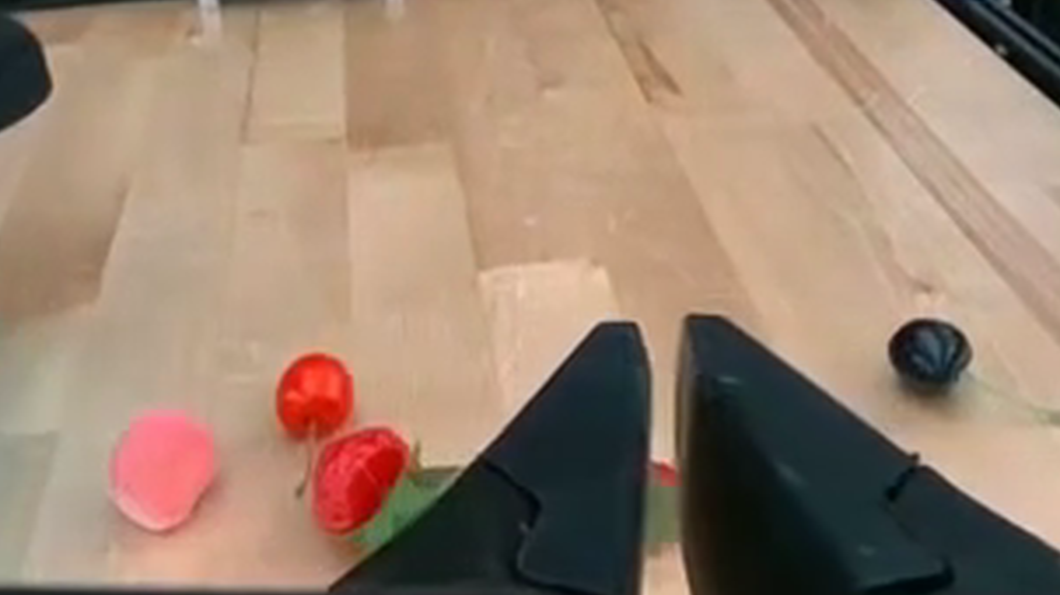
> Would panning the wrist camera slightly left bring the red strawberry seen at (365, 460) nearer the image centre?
yes
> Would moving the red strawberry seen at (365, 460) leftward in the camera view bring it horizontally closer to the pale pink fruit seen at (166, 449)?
yes
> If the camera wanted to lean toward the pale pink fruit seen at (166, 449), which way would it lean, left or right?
left
